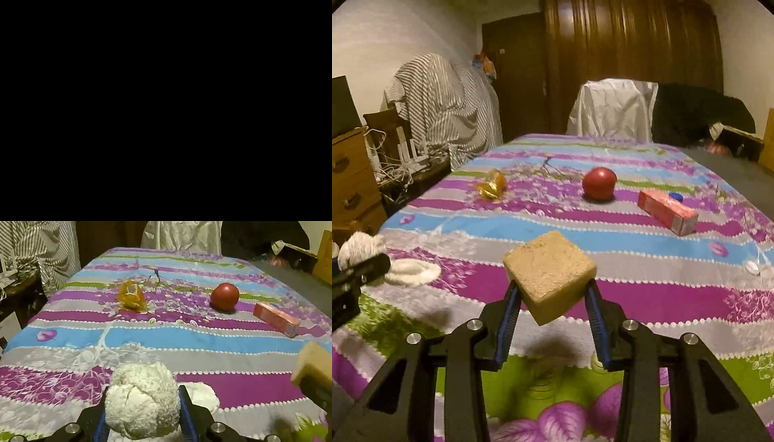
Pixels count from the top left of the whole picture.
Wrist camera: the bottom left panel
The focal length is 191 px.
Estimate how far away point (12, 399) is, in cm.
19.5
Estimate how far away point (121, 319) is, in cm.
37.0
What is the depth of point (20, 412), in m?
0.18
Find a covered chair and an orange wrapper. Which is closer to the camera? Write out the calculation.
Covered chair: at (183, 225), depth ≈ 129.7 cm
Orange wrapper: at (131, 297), depth ≈ 40.0 cm
Comparison: 40.0 < 129.7
Closer to the camera: orange wrapper
